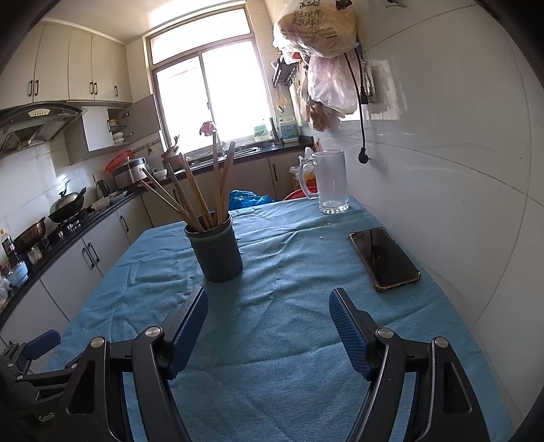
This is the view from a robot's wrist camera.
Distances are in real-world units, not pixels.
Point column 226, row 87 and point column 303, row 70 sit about 122.3 centimetres from each other.
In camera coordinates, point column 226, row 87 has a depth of 167.8 centimetres.
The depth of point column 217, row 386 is 18.2 centimetres.
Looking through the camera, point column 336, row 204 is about 50.1 centimetres away.
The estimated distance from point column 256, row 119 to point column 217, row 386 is 211.1 centimetres.
